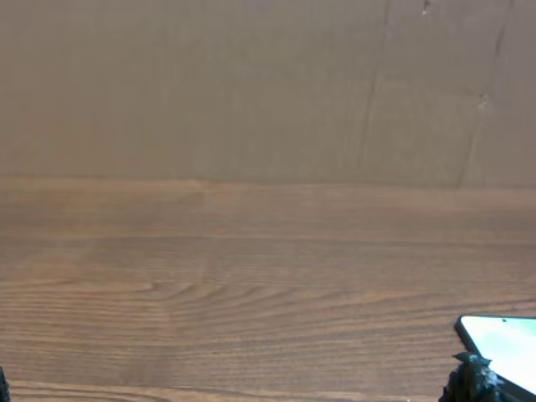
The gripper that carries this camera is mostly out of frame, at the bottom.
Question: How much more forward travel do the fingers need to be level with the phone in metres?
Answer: 0.172

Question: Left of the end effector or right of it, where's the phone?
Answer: right

